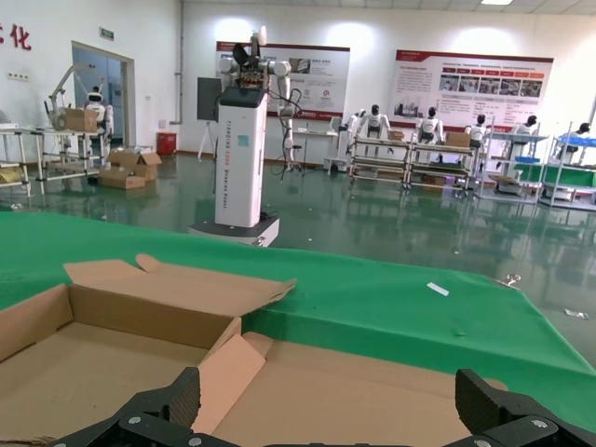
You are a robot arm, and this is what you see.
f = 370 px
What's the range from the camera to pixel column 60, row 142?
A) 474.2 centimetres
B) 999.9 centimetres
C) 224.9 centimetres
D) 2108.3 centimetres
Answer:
A
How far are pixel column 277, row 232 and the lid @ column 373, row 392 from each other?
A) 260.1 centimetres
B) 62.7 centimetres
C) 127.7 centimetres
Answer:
A
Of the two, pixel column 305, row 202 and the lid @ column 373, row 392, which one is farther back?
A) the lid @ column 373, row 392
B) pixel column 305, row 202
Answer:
B
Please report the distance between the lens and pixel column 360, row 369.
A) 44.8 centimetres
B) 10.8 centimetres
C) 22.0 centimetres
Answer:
A
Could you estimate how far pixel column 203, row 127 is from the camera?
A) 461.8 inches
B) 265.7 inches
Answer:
B
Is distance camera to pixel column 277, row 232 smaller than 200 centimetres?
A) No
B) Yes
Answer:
A
